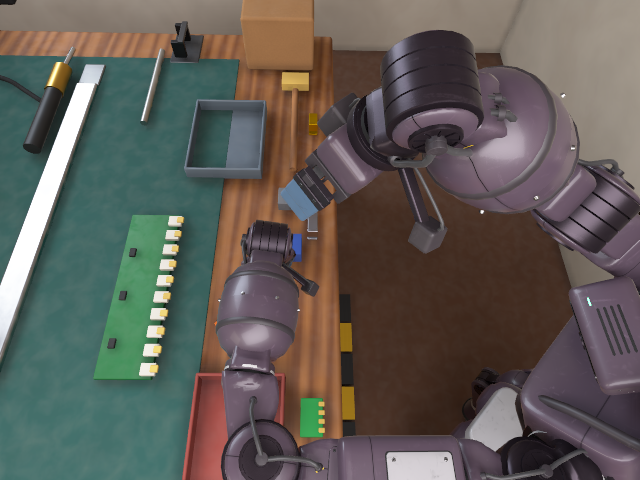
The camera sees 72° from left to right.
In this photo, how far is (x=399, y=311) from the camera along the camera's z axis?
1.906 meters

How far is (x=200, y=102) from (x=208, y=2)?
55.44 inches

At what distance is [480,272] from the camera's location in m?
2.007

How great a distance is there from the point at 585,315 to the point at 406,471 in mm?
316

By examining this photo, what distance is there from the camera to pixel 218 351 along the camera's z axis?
41.48 inches

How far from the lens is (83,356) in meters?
1.032

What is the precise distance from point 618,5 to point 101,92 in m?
1.928

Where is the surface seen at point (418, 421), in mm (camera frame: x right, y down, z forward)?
(378, 696, 1690)

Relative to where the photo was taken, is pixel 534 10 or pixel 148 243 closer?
pixel 148 243

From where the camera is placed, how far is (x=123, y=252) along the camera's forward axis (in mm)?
1153

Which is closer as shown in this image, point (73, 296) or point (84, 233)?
point (73, 296)

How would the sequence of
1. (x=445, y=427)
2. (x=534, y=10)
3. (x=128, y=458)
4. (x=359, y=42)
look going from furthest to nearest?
(x=359, y=42), (x=534, y=10), (x=445, y=427), (x=128, y=458)

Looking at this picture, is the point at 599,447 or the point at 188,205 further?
the point at 188,205

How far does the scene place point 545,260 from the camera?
2045 mm

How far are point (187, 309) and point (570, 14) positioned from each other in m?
2.105

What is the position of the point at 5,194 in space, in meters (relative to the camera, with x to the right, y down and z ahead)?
(-0.891, -0.129, 1.249)

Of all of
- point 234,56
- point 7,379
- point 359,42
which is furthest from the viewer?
point 359,42

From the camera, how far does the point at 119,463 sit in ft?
3.037

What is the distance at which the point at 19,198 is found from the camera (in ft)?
4.079

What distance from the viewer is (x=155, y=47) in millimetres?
1582

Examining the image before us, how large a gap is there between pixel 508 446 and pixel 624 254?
310mm

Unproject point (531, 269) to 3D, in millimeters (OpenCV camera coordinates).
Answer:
(970, 135, 2021)

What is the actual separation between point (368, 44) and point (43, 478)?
2.611 metres
